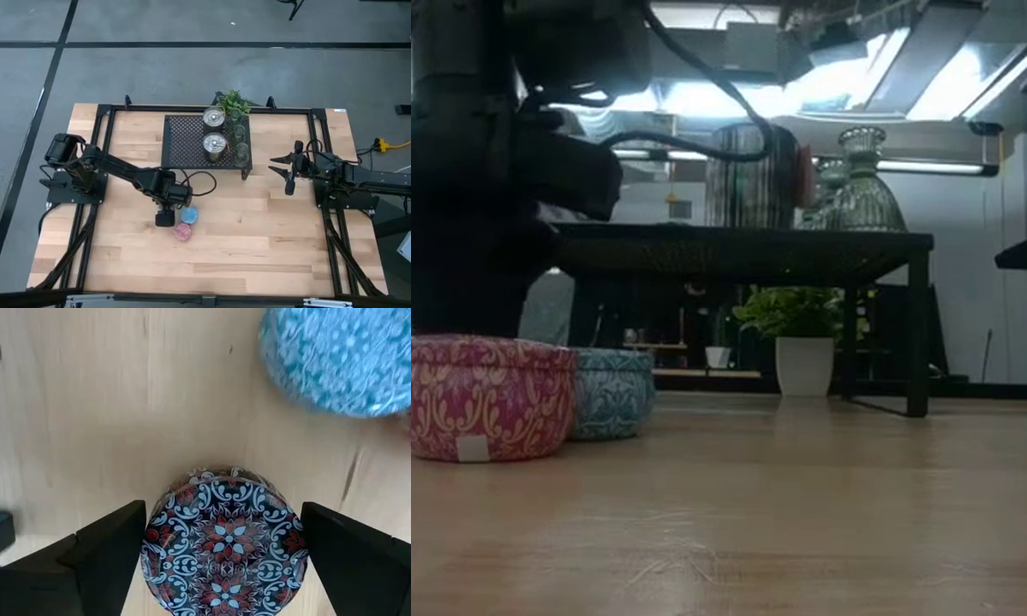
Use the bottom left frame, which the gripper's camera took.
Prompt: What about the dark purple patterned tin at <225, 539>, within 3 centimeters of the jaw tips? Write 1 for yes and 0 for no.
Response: 1

